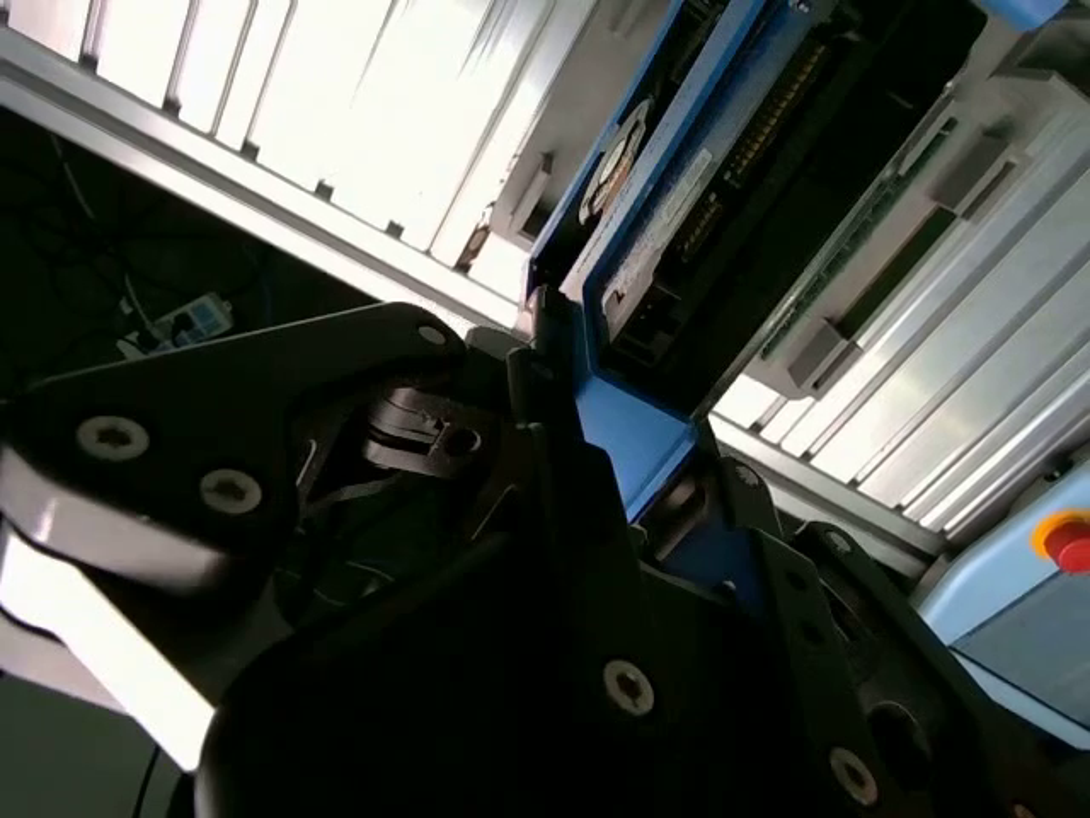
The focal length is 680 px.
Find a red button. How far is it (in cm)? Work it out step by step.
Position in the image: (1068, 541)
Opposite edges: (1067, 522), (1067, 571)
Size in pixels = 571 - 522 = 49 px
True size ≈ 2.8 cm
Depth = focal length × true size / size in pixels = 680 × 2.8 / 49 = 38.9 cm
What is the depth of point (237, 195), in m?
0.345
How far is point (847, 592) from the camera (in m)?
0.115
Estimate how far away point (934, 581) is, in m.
0.432
